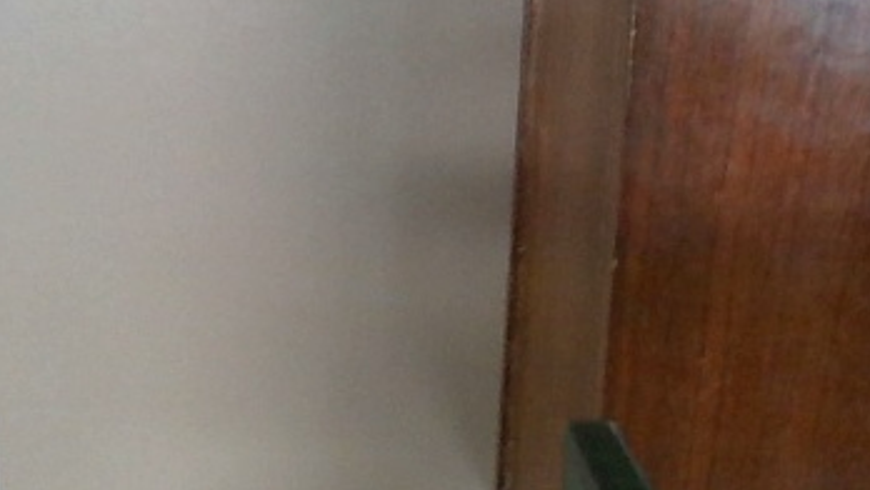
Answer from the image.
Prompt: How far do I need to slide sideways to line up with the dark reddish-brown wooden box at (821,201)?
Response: Estimate: 0.192 metres right.

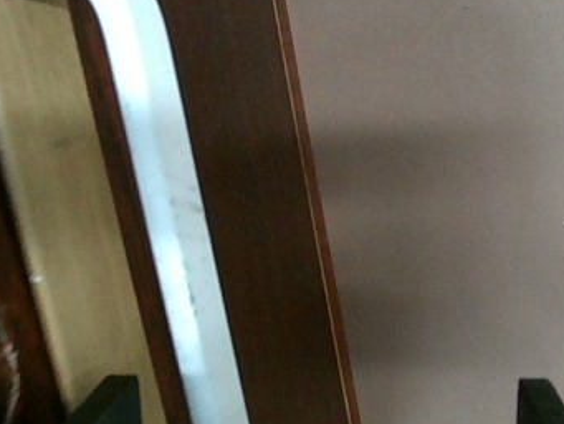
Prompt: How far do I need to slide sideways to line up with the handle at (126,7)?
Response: Estimate: 0.039 metres left.

